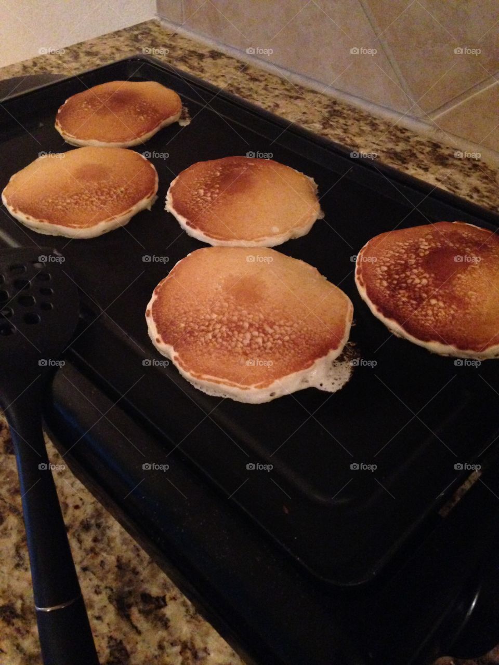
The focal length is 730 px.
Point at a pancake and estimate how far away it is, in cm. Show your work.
Position in the image: (249, 323)
Edge pixels: (147, 305), (345, 341)
Size in pixels = sqrt((345 - 147)**2 + (341 - 305)**2) = 201 px
Actual size ~ 11.8 cm
Depth = focal length * actual size / size in pixels = 730 * 11.8 / 201 = 42.9 cm
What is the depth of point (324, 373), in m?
0.41
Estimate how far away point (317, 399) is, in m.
0.41
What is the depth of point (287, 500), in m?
0.37
